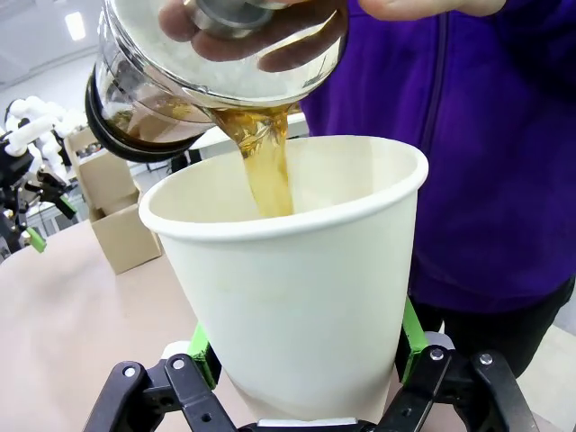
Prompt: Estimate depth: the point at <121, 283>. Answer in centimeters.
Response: About 42.4 cm from the camera.

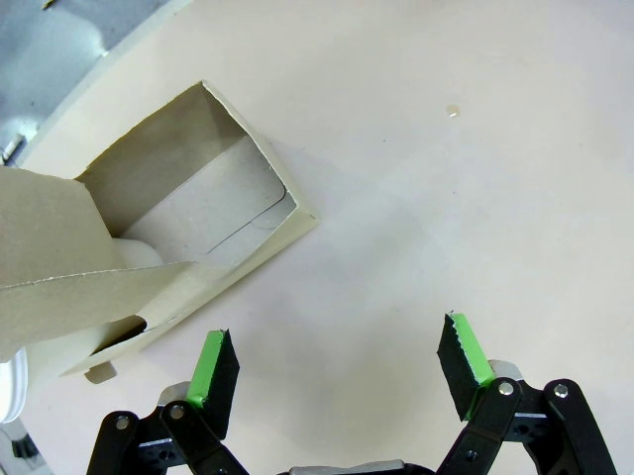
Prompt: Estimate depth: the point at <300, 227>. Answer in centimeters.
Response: About 22.2 cm from the camera.

